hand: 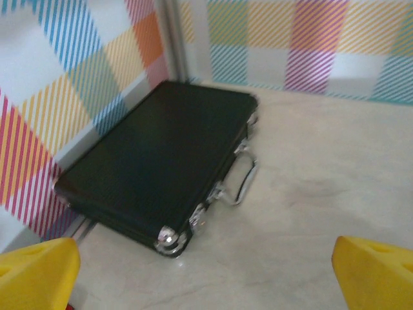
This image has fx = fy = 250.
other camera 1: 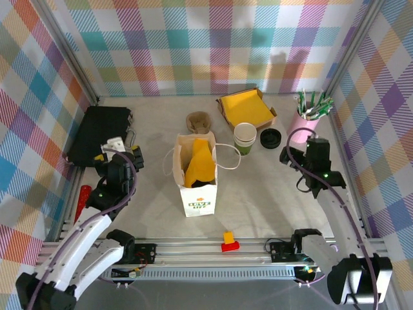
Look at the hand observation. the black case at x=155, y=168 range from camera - 34.3 cm.
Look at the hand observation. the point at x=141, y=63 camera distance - 51.8 cm.
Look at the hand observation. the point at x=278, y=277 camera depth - 29.1 cm.
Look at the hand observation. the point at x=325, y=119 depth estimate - 47.1 cm.
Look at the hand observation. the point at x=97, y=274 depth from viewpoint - 31.5 cm.
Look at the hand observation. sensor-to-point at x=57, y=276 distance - 8.1 cm.
